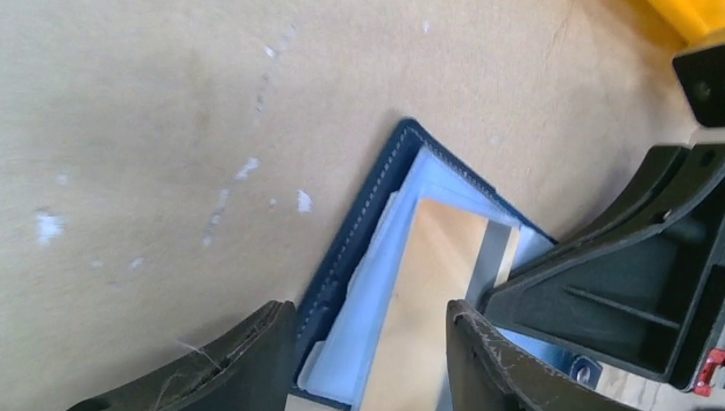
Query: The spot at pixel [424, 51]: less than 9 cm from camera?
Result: No.
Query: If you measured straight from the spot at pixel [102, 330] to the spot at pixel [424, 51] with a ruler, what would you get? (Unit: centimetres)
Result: Around 14.1 cm.
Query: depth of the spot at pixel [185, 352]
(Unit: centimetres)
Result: Around 15.1 cm.
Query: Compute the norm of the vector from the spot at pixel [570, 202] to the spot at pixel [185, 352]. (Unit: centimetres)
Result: Around 18.8 cm.
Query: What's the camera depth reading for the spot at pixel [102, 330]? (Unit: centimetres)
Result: Around 13.9 cm.
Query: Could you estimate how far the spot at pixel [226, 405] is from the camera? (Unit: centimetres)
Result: Around 8.5 cm.
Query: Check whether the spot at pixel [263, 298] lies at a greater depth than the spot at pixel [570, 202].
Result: No.
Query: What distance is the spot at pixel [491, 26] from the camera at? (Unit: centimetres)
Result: Around 20.6 cm.
